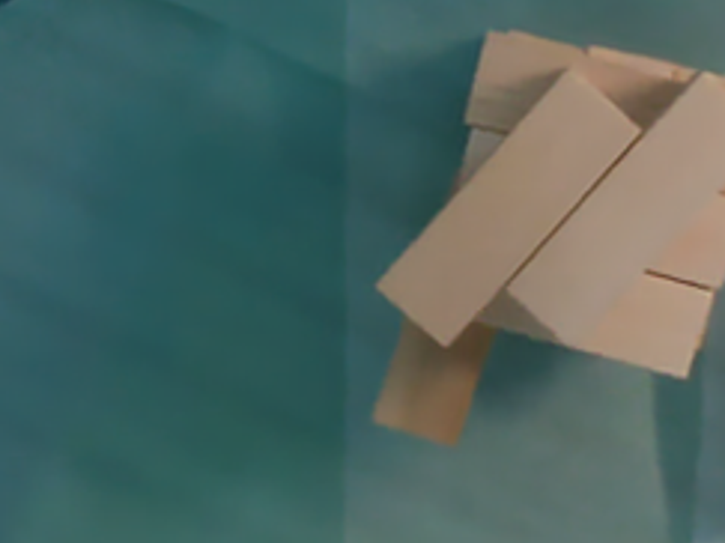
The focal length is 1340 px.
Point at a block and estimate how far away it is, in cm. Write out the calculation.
Pixel: (571, 141)
Edge pixels: (409, 318), (604, 100)
Span in pixels = sqrt((604 - 409)^2 + (318 - 100)^2) = 292 px
True span ≈ 7.5 cm
Depth = focal length * true span / span in pixels = 1340 * 7.5 / 292 = 34.4 cm
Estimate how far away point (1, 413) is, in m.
0.444
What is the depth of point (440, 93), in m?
0.427
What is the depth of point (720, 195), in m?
0.356
